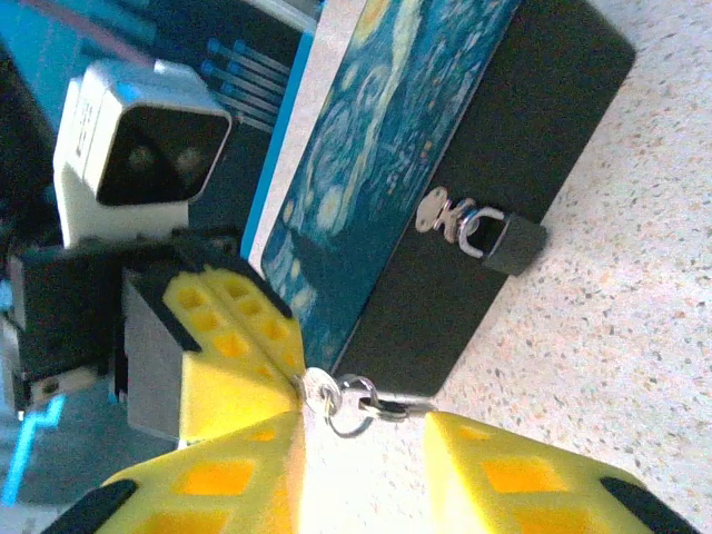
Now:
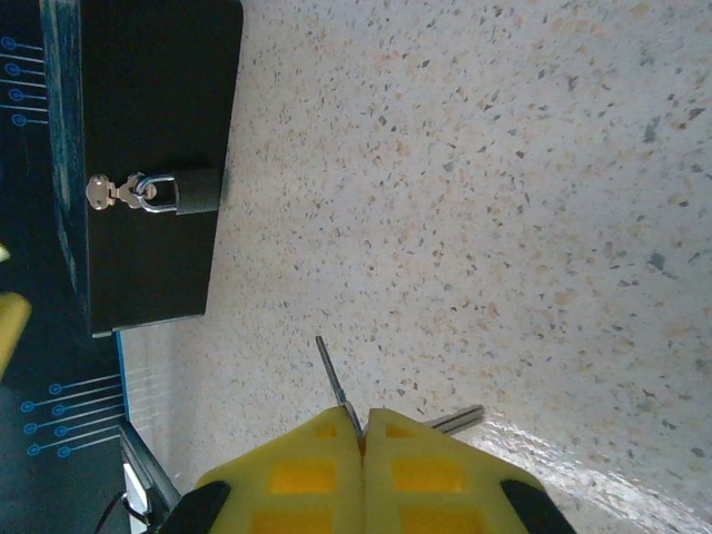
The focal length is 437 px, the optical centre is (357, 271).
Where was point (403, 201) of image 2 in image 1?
out of view
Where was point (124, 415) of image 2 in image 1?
hidden
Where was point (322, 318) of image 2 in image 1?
[551, 404]
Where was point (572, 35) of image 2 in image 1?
out of view
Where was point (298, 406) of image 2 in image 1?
hidden
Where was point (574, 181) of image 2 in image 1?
out of view
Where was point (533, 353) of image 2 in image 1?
out of view
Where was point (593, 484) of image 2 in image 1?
out of view
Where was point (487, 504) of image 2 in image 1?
on the gripper
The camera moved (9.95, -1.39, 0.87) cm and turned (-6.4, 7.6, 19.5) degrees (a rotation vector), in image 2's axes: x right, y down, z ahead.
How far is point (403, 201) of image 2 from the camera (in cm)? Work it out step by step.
Match in image 1: out of view, so can't triangulate
Depth ≈ 17.3 cm
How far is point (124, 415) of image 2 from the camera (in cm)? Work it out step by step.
Match in image 1: hidden, so can't triangulate
Depth ≈ 78.0 cm
